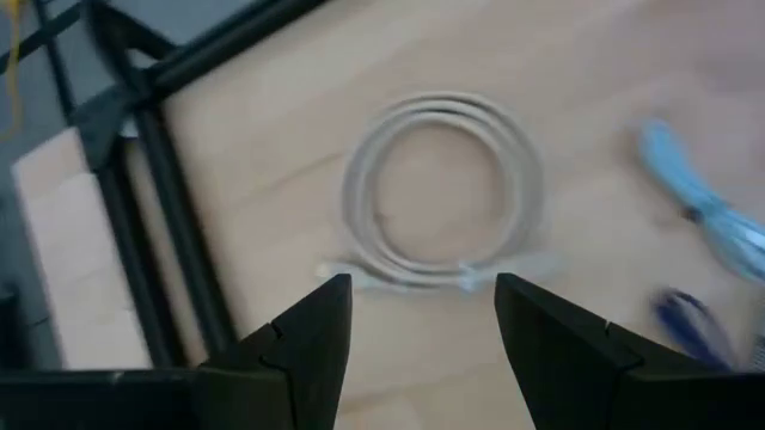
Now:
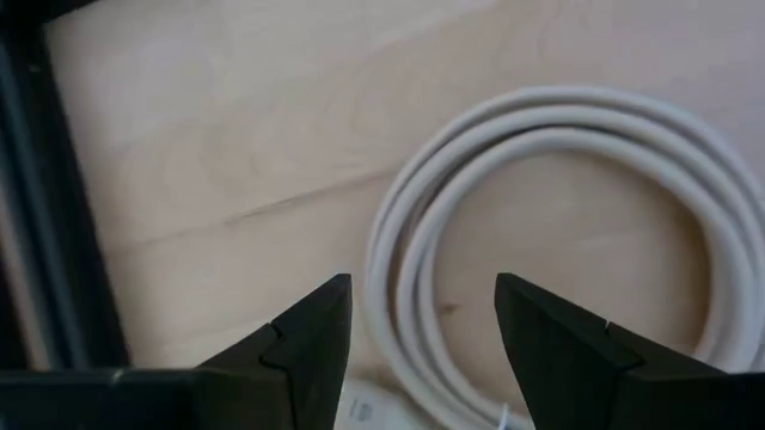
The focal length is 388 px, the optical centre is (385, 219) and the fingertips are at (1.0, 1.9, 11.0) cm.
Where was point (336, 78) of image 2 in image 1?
[318, 98]
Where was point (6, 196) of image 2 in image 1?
[155, 196]
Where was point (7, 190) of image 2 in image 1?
[155, 192]
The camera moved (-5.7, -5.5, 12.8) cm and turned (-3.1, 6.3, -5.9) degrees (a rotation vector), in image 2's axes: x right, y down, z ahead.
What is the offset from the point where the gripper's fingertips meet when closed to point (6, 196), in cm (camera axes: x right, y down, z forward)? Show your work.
Match in image 1: (155, 196)
Lens distortion: small
With the camera's turn undone = (155, 196) rotated by (3.1, -6.3, 5.9) degrees = (96, 144)
Parallax in x = 96 - 6 = 90 px
Pixels from centre = 96 - 385 = -289 px
Depth = (focal length · move right - pixels from centre · move ahead) / parallax = (388 · (-5.7) - (-289) · 12.8) / 90 = (-2211.6 - (-3699.2)) / 90 = 1487.6 / 90 = 16.5 cm
Right of the camera ≈ -16.3 cm
Down from the camera ≈ -1.0 cm
Offset = (right, down, depth) - fingertips = (-16.3, -1.0, 16.5) - (1.0, 1.9, 11.0) = (-17.3, -2.9, 5.5) cm
Between the fingers? no
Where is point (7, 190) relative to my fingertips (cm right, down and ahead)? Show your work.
Match in image 1: (155, 192)
Lens distortion: small
With the camera's turn undone = (155, 192) rotated by (3.1, -6.3, 5.9) degrees = (97, 140)
Parallax in x = 97 - 7 = 90 px
Pixels from centre = 97 - 385 = -288 px
Depth = (focal length · move right - pixels from centre · move ahead) / parallax = (388 · (-5.7) - (-288) · 12.8) / 90 = (-2211.6 - (-3686.4)) / 90 = 1474.8 / 90 = 16.4 cm
Right of the camera ≈ -16.2 cm
Down from the camera ≈ -1.2 cm
Offset = (right, down, depth) - fingertips = (-16.2, -1.2, 16.4) - (1.0, 1.9, 11.0) = (-17.2, -3.1, 5.4) cm
Between the fingers? no
